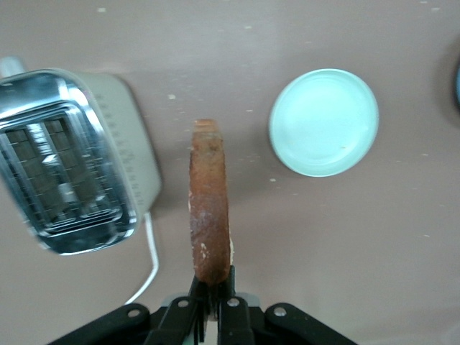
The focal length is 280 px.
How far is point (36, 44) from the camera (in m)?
0.476
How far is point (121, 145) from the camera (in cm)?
39.1
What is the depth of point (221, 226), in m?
0.131
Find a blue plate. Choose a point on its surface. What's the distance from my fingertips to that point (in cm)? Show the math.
Where the fingertips would meet: at (214, 280), depth ≈ 16.4 cm
Blue plate: at (323, 125), depth ≈ 52.9 cm
Ahead = object depth - fingertip depth = 52.9 - 16.4 = 36.5 cm
Right of the fingertips ≈ 18.5 cm
Down from the fingertips ≈ -15.8 cm
Straight-line distance = √(ahead² + right² + down²) = √(36.5² + 18.5² + (-15.8)²) = 43.9 cm
